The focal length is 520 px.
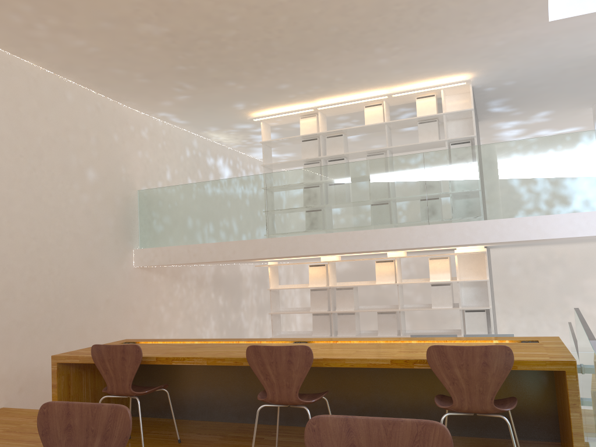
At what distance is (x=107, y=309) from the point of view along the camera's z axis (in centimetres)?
601

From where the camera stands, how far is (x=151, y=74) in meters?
5.78

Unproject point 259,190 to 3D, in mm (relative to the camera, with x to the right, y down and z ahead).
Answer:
(-447, -385, 6049)

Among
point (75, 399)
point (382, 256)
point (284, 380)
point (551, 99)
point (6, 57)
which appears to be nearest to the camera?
point (284, 380)

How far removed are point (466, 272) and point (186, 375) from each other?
3942 millimetres

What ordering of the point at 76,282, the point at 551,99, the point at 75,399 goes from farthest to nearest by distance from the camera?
the point at 551,99 > the point at 76,282 > the point at 75,399

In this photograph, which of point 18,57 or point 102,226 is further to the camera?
point 102,226

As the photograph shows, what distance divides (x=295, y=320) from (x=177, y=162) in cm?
512

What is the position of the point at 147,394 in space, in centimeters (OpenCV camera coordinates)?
(-119, 135, 407)

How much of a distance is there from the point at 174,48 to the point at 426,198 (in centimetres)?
299

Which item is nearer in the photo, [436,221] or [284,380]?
[284,380]

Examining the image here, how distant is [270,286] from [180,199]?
174cm

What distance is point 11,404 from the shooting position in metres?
4.76

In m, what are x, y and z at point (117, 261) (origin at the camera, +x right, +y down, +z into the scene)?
(-2.18, 0.45, 6.24)

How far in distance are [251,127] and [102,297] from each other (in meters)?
3.44

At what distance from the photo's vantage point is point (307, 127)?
7.14m

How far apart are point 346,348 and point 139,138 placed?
482cm

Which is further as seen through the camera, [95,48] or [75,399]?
[95,48]

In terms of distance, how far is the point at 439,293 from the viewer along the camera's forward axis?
6371mm

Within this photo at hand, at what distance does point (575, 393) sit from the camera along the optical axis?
7.74 ft

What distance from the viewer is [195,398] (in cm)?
391

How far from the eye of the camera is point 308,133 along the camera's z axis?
7.11 m

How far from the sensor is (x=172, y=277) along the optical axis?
23.8 feet
